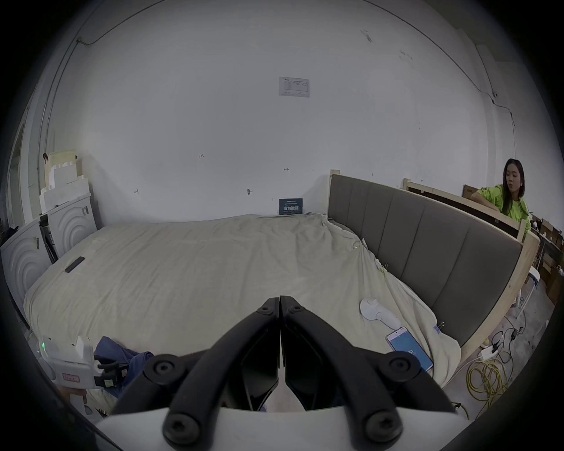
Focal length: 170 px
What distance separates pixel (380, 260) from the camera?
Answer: roughly 23 inches
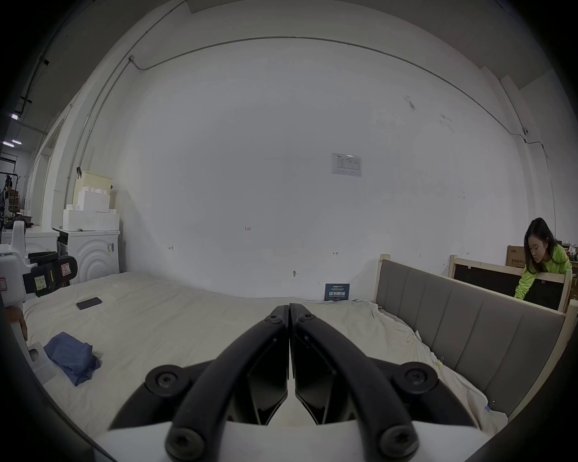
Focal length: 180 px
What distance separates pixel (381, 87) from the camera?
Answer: roughly 46 inches
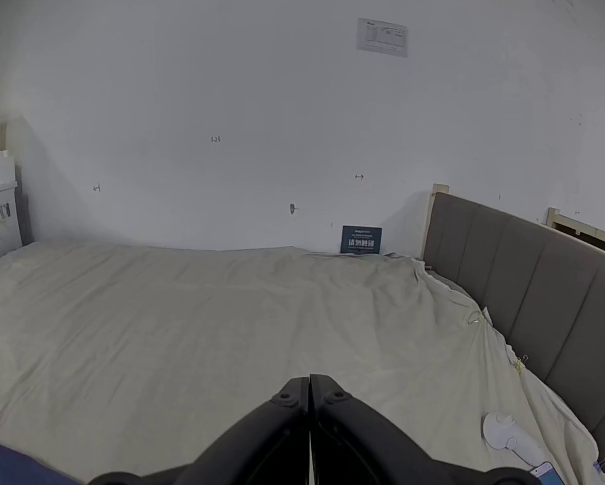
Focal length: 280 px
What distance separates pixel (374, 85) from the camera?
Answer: roughly 41 inches
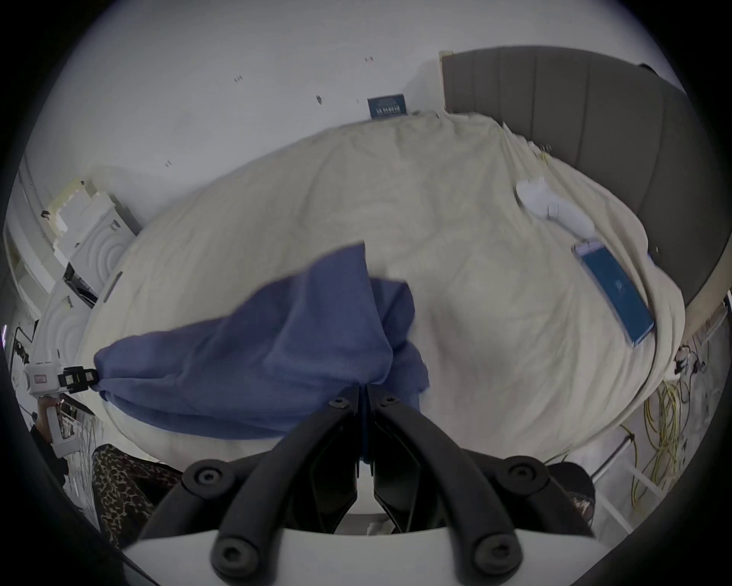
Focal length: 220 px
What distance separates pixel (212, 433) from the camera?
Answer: roughly 6 inches
